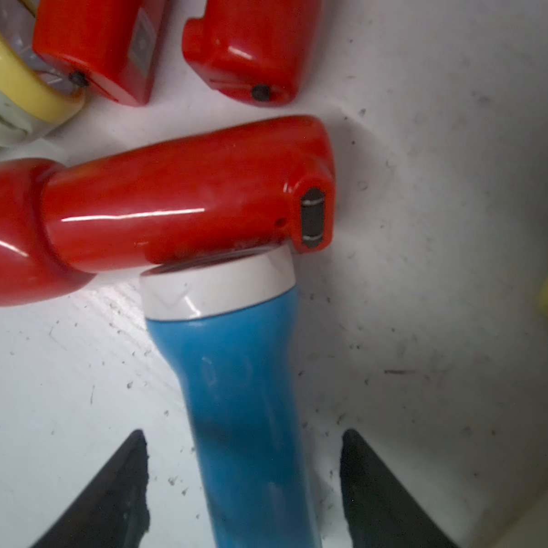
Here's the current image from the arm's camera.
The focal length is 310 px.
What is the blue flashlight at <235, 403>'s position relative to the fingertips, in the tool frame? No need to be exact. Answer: About 0 centimetres left, 2 centimetres up and 0 centimetres back.
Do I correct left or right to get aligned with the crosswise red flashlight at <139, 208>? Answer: Looks like left.
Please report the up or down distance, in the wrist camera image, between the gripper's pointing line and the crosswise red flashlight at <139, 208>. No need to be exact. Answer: Go 6 centimetres up.
